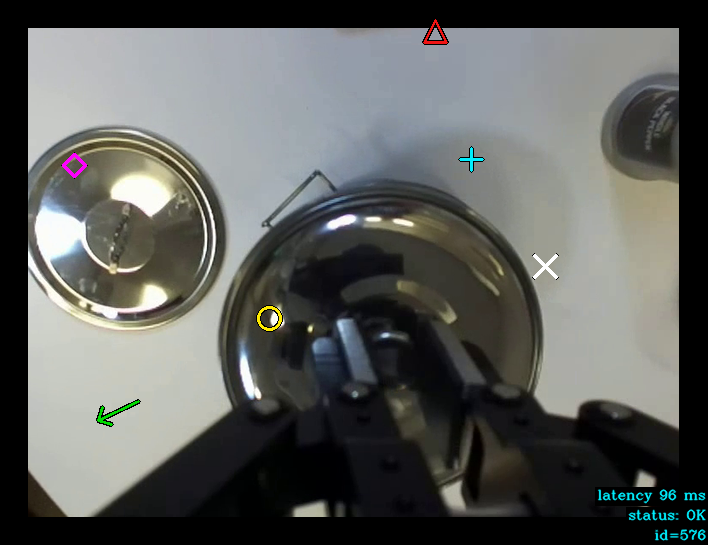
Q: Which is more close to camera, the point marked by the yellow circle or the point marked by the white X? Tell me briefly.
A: The point marked by the yellow circle is the nearer one.
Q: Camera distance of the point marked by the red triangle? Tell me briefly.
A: Roughly 28 cm.
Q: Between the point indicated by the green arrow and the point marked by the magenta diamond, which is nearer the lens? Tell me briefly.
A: That would be the point marked by the magenta diamond.
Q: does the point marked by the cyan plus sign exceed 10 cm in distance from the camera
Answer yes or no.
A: Yes.
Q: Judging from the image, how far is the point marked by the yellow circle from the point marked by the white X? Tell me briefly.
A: Around 18 cm.
